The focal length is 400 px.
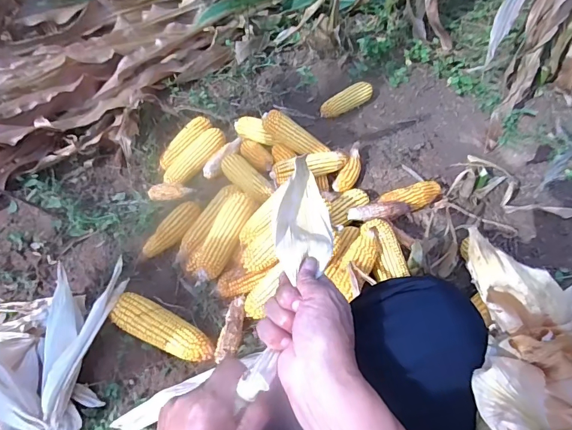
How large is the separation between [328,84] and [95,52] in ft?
2.310

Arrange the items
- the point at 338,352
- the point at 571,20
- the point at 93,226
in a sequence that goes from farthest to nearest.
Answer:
the point at 571,20, the point at 93,226, the point at 338,352

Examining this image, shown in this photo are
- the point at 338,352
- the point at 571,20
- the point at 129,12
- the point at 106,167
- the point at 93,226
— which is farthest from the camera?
the point at 129,12

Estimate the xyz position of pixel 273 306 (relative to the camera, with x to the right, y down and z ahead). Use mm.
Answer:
(-11, 80, 354)

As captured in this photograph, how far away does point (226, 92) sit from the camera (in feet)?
4.023

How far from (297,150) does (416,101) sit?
0.577 meters

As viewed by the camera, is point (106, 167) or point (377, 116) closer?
point (106, 167)

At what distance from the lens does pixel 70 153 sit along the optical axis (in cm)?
101.0

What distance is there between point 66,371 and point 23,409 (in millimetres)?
77

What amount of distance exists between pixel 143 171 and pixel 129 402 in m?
0.574

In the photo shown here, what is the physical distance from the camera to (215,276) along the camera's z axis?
744mm

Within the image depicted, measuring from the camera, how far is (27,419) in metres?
0.630

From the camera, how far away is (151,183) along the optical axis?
3.378 feet

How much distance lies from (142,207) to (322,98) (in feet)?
2.100

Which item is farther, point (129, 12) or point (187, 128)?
point (129, 12)

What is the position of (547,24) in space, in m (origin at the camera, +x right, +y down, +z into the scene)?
(0.735, -0.533, 1.128)

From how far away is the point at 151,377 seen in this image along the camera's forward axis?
69.3cm

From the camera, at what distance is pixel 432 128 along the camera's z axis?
1244mm

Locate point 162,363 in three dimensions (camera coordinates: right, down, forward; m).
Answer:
(-0.216, 0.259, 0.704)

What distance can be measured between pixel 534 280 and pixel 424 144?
0.959 meters

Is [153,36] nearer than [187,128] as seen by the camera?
No

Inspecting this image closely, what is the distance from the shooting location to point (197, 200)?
0.966 meters

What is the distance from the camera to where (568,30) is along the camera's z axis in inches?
48.08
